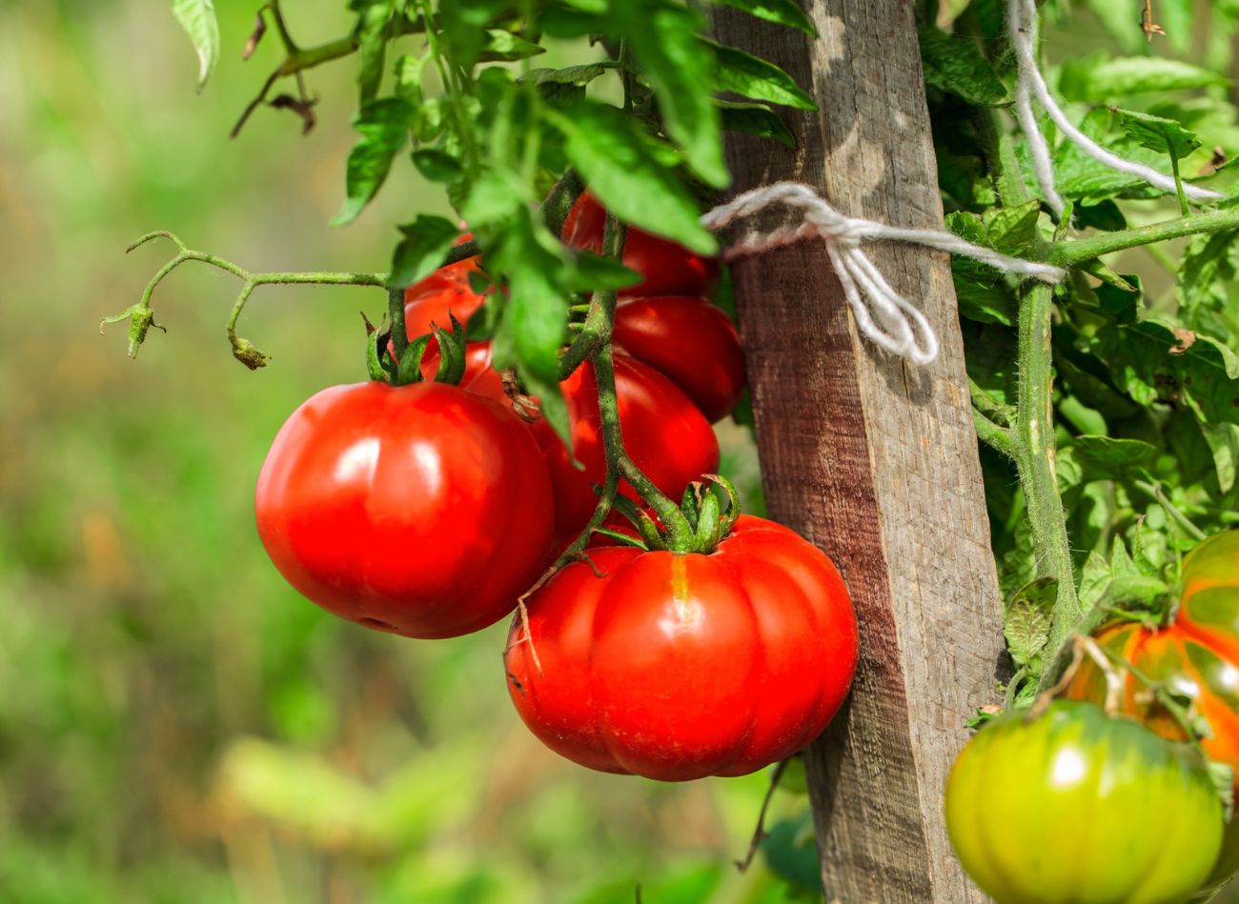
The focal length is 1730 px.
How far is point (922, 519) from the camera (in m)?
0.443
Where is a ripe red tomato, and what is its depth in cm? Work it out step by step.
Position in the image: (688, 656)
Opposite edges: (509, 686), (854, 627)
Apparent size = √((854 − 509)² + (686 − 627)²) = 350 px
Physical size ≈ 8.2 cm
Depth = focal length × physical size ÷ apparent size = 1730 × 8.2 ÷ 350 = 40.5 cm
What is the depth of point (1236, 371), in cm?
46.8
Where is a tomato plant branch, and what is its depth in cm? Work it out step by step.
Position in the image: (1041, 463)
Opposite edges: (1026, 289), (1052, 679)
Apparent size = √((1052 − 1026)² + (679 − 289)²) = 391 px
Physical size ≈ 9.8 cm
Depth = focal length × physical size ÷ apparent size = 1730 × 9.8 ÷ 391 = 43.4 cm
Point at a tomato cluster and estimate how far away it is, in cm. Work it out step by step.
Position in the image: (524, 496)
Opposite edges: (331, 388), (842, 700)
Apparent size = √((842 − 331)² + (700 − 388)²) = 599 px
Physical size ≈ 14.1 cm
Depth = focal length × physical size ÷ apparent size = 1730 × 14.1 ÷ 599 = 40.7 cm
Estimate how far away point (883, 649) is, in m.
0.445
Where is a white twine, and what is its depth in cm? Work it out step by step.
Position in the image: (858, 267)
Opposite edges: (717, 207), (1058, 281)
Apparent size = √((1058 − 717)² + (281 − 207)²) = 349 px
Physical size ≈ 8.7 cm
Depth = focal length × physical size ÷ apparent size = 1730 × 8.7 ÷ 349 = 43.1 cm
